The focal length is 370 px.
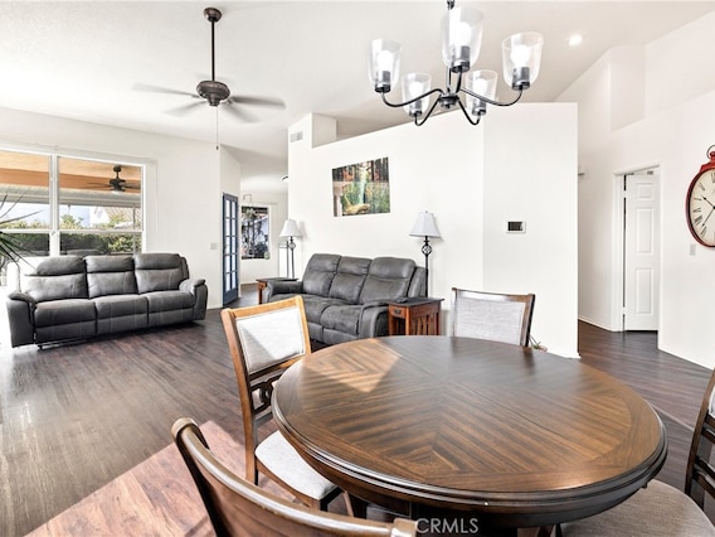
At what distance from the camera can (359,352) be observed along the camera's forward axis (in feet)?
5.05

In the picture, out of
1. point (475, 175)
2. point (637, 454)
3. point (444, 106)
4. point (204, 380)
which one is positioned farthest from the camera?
point (475, 175)

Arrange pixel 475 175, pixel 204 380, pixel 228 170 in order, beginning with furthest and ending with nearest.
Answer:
pixel 228 170
pixel 475 175
pixel 204 380

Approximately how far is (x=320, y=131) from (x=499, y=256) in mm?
3323

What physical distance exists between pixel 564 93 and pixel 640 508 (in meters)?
6.17

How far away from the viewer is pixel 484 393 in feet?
3.67

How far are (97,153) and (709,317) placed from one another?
7821 mm

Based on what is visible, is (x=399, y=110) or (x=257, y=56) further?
(x=399, y=110)

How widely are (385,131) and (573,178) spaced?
220 cm

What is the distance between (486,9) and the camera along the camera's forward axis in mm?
3099

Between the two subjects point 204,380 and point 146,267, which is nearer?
point 204,380

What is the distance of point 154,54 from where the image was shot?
3615 mm

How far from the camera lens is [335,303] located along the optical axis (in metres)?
4.22

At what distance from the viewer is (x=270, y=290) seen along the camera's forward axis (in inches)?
187

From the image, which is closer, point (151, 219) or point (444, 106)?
point (444, 106)

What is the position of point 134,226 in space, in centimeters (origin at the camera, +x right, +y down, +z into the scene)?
(-359, -68, 592)

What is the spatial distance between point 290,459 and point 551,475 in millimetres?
850

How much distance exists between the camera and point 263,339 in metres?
1.55

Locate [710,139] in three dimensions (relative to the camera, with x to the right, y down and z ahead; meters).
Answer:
(3.32, -1.21, 3.42)

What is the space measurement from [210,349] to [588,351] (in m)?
4.17

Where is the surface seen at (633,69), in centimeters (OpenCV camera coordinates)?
(343, -246, 451)

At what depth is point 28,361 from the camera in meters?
3.78

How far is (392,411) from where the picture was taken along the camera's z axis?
1.01 m
